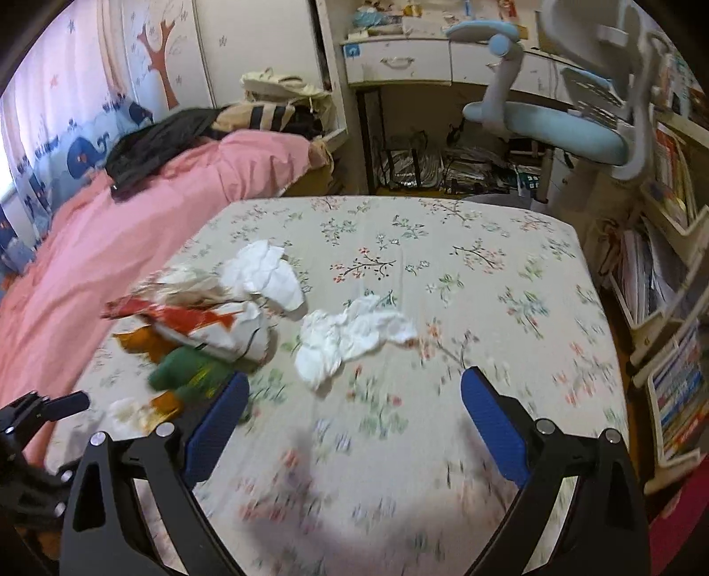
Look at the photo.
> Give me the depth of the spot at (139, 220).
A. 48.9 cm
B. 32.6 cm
B
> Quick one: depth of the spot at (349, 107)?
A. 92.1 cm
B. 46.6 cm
A
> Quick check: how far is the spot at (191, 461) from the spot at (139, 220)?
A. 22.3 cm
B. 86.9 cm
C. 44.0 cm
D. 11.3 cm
C
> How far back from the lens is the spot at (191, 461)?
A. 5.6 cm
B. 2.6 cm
A
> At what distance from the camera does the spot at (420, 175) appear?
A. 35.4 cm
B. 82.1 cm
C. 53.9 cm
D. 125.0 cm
D
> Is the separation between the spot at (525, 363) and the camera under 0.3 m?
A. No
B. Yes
B
